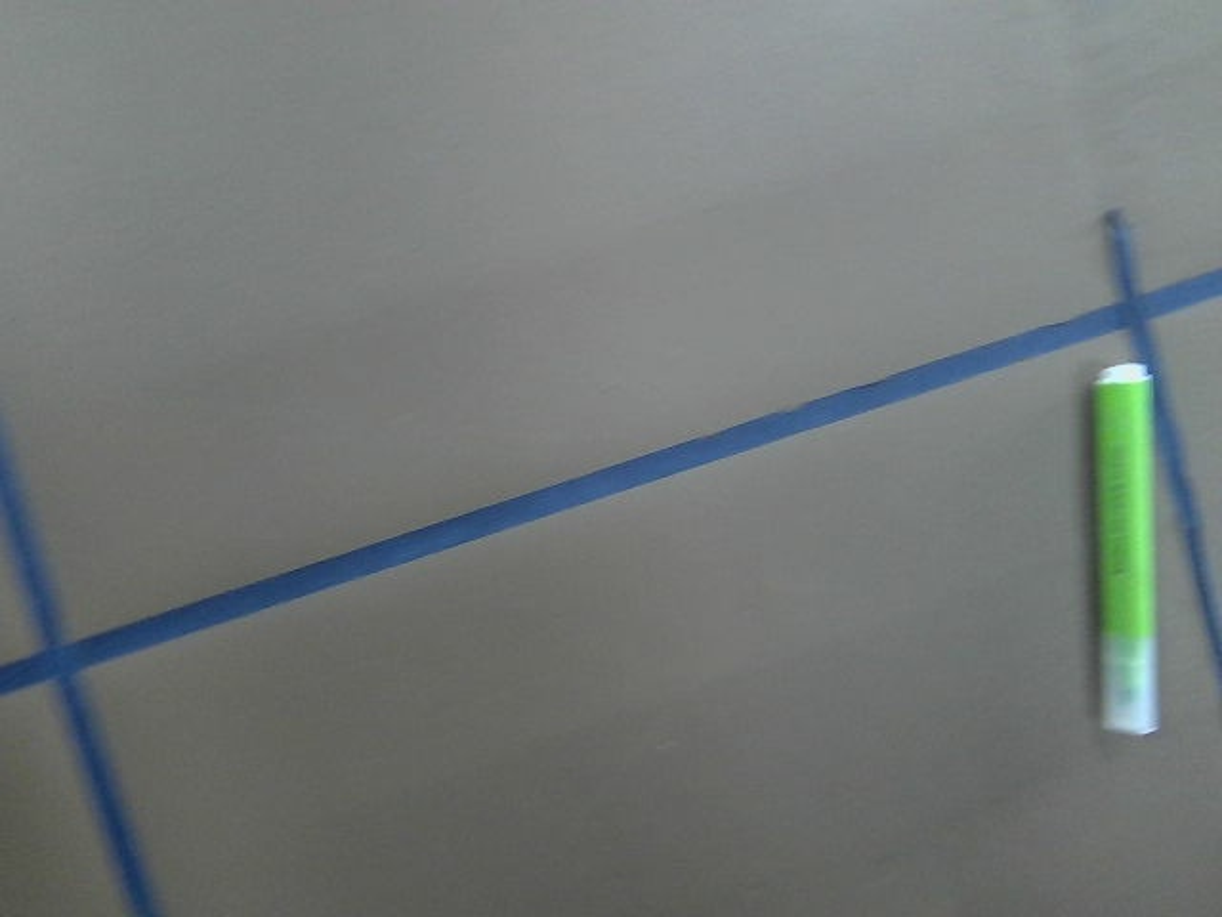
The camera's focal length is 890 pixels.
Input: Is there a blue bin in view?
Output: No
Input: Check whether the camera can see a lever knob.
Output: No
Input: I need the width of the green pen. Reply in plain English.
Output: Approximately 0.9 inches.
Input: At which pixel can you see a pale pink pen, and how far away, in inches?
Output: No pale pink pen in view, so I can't say.
